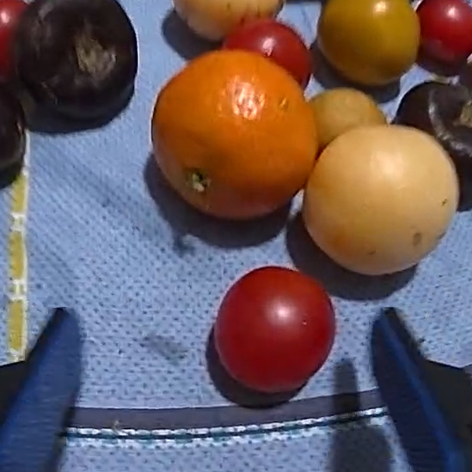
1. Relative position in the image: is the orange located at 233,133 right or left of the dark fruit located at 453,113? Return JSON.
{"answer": "left"}
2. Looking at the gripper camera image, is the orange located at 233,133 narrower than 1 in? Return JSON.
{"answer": false}
